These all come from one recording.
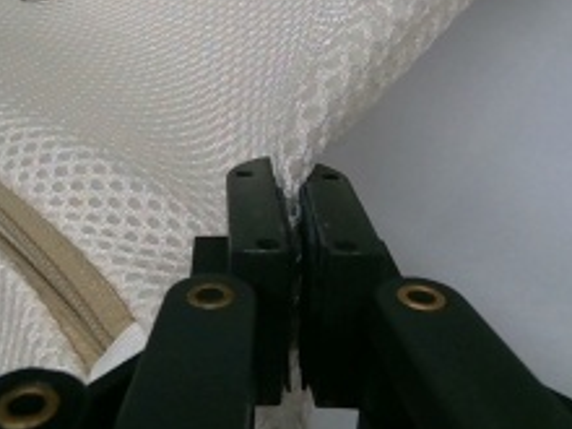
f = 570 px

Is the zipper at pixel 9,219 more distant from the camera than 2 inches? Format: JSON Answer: {"result": true}
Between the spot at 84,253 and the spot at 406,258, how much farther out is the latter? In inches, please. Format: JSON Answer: {"result_in": 1.4}
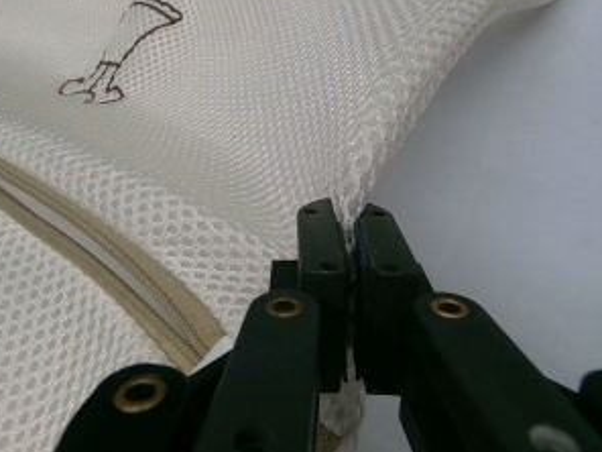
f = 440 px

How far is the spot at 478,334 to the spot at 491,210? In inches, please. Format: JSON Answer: {"result_in": 4.3}
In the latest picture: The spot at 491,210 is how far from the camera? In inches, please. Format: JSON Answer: {"result_in": 6.4}
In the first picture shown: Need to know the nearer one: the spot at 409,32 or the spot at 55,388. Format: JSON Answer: {"result": "spot at 55,388"}
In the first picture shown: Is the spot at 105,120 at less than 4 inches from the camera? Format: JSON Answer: {"result": false}
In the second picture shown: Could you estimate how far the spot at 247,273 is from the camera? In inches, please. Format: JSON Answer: {"result_in": 4.4}
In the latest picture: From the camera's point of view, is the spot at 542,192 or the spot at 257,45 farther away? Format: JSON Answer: {"result": "spot at 257,45"}
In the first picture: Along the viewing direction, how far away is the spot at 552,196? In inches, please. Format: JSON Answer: {"result_in": 5.9}
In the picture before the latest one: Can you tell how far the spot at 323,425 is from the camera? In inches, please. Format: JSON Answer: {"result_in": 5.0}
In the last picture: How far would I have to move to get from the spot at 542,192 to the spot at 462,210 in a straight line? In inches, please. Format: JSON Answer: {"result_in": 1.2}
